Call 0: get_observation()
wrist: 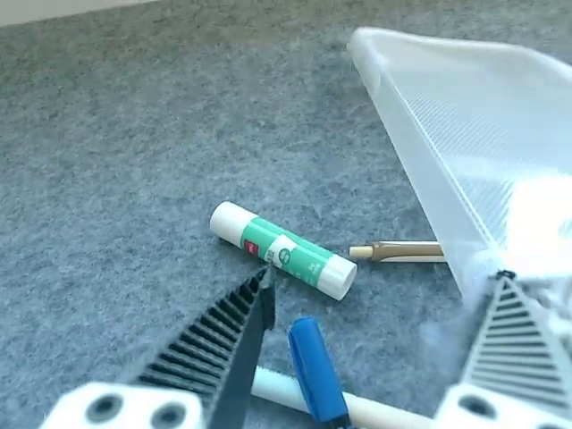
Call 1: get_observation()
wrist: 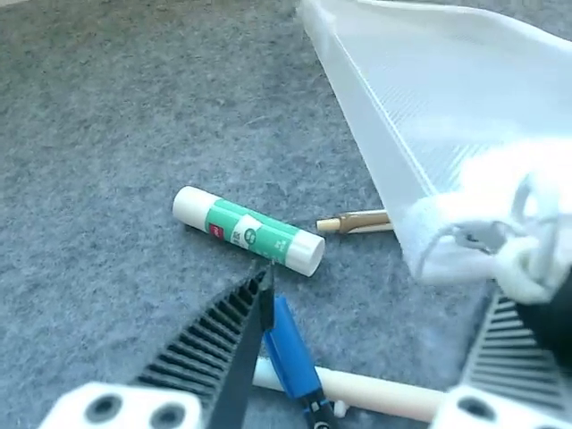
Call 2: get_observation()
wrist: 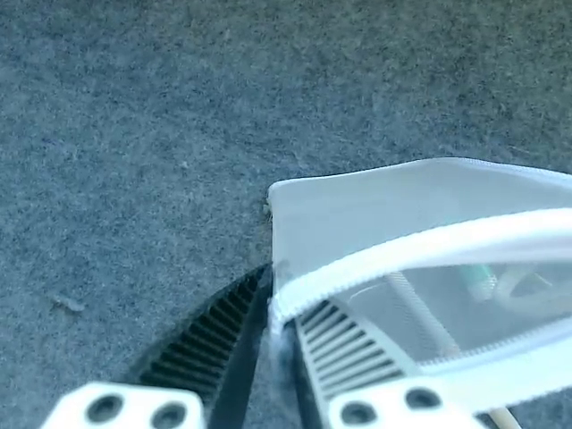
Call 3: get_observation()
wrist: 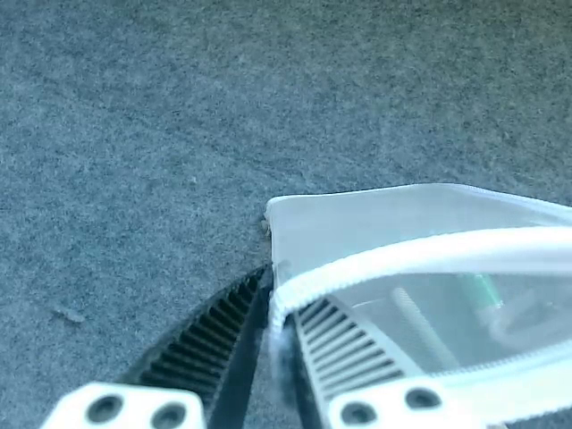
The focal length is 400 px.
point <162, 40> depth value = 350 mm
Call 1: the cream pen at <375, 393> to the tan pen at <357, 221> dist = 81 mm
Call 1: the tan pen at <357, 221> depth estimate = 206 mm
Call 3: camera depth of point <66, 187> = 323 mm
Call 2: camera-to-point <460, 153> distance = 297 mm
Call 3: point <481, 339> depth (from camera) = 259 mm
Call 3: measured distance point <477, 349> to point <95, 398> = 248 mm
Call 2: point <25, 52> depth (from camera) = 337 mm
